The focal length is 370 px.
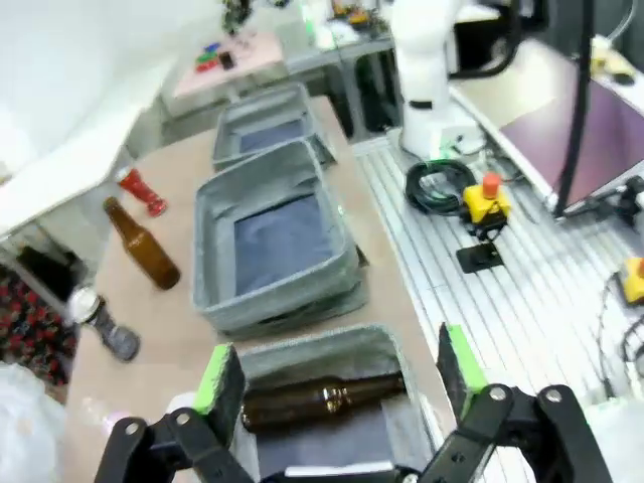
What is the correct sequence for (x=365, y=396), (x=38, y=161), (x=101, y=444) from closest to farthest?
(x=365, y=396)
(x=101, y=444)
(x=38, y=161)

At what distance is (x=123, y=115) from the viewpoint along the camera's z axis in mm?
1388

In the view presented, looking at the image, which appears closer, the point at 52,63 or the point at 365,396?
the point at 365,396

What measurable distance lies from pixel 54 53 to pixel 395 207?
2.42m

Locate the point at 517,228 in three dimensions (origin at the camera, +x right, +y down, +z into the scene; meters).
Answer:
(0.397, -0.037, 0.670)

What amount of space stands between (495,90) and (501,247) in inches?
20.50

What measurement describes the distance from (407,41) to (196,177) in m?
0.56

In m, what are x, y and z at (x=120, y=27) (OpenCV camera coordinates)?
(-1.981, -2.151, 2.716)

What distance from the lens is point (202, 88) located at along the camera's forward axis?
5.470 feet

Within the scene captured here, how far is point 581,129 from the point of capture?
406mm

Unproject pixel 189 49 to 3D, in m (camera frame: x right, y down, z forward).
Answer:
(-1.317, -1.958, 3.086)

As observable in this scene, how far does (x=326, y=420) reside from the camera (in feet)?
1.28

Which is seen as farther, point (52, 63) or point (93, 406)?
point (52, 63)

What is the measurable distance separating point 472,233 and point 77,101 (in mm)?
2537

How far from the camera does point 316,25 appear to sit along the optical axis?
66.85 inches

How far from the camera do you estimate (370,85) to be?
2316 mm

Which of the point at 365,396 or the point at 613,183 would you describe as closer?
the point at 365,396

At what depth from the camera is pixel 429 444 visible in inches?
11.60

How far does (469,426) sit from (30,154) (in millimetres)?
2169

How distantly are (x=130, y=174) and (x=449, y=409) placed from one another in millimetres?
715

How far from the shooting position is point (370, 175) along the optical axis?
88.4 centimetres

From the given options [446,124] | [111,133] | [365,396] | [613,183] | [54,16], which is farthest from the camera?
[54,16]

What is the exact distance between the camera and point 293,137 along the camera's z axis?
82.0 centimetres
